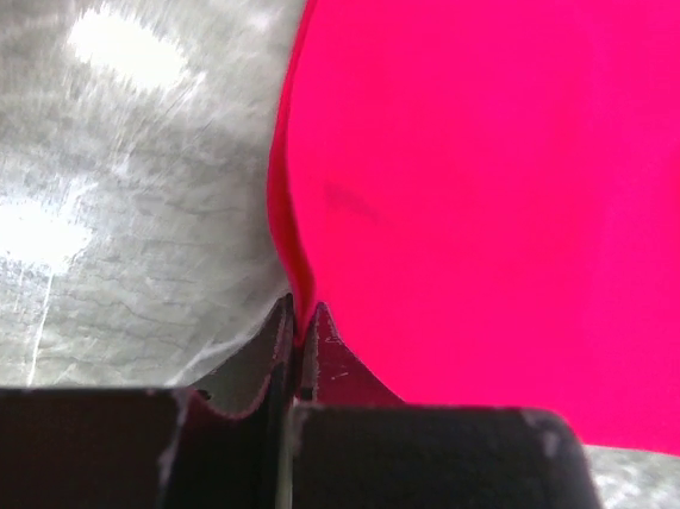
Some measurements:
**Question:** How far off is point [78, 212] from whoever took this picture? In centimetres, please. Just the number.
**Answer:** 15.1

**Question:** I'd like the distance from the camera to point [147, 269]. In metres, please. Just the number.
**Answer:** 0.164

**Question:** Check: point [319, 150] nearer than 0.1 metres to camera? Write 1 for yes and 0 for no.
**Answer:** 0

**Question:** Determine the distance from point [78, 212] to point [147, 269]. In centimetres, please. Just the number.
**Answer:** 2.9

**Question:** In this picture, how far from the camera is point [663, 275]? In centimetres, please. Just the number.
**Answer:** 24.3

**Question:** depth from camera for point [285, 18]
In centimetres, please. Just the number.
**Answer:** 15.8

